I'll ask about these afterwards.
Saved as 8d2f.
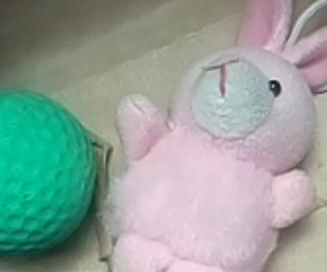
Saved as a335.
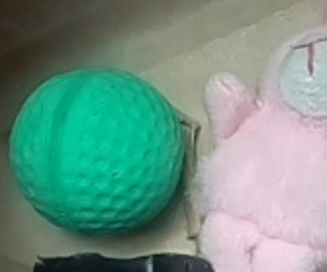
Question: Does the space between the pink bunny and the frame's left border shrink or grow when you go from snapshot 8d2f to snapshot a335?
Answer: grow

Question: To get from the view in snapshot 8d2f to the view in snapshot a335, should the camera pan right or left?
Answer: left

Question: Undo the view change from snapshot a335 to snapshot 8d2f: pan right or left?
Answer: left

